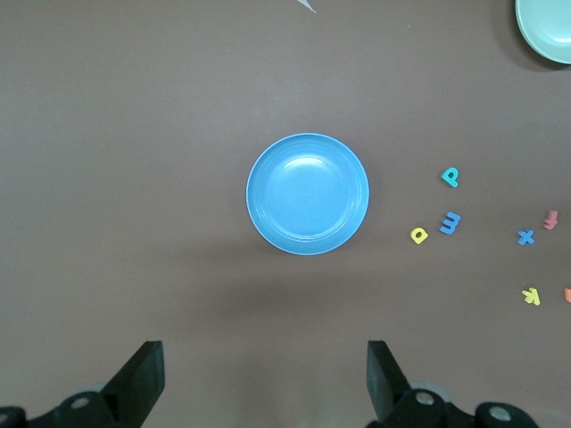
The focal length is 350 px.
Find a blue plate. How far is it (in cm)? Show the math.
Pixel: (308, 185)
Endpoints: (264, 237), (350, 151)
Size in the image = √((350 - 264)² + (237 - 151)²) = 122 px
Real size ≈ 19.6 cm
Depth = focal length × real size / size in the image = 350 × 19.6 / 122 = 56.2 cm
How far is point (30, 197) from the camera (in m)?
0.570
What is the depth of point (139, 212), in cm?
57.8
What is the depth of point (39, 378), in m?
0.624
